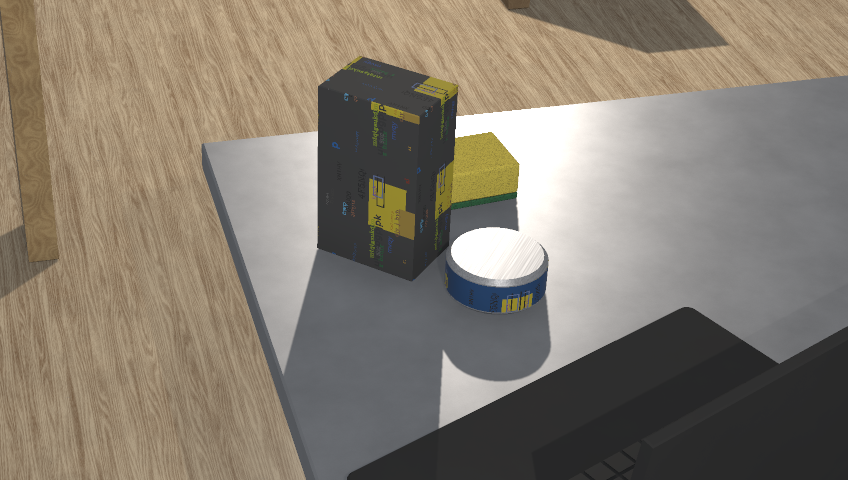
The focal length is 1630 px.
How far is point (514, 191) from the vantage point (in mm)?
1476

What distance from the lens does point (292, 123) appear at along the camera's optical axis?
3.19 metres

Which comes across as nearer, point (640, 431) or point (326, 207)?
point (640, 431)

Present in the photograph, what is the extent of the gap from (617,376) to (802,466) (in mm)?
252

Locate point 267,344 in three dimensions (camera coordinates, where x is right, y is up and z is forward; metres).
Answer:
(-0.125, -0.083, 1.298)

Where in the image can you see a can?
(496, 271)

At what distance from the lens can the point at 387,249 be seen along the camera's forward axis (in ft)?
4.46

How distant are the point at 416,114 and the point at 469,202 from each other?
200mm

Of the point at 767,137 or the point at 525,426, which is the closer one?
the point at 525,426

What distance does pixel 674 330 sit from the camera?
1.30 meters

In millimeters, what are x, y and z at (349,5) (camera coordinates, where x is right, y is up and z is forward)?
(-167, 525, 3650)

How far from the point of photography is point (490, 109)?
327.4cm

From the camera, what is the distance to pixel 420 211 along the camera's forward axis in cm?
133.5

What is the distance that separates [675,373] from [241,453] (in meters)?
1.23

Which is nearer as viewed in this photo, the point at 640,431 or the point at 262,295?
the point at 640,431

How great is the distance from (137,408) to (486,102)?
1144mm

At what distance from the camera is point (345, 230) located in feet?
4.51

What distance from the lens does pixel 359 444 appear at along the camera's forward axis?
1.19 metres
